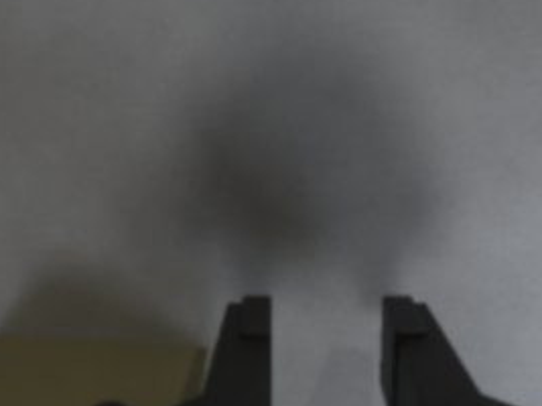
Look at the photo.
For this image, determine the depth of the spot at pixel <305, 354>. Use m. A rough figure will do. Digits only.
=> 0.18
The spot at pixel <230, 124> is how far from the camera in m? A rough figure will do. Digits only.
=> 0.16
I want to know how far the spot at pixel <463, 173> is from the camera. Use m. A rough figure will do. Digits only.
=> 0.17
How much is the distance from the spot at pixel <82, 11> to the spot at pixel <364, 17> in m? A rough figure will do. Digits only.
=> 0.05
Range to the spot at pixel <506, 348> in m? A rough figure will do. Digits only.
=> 0.18
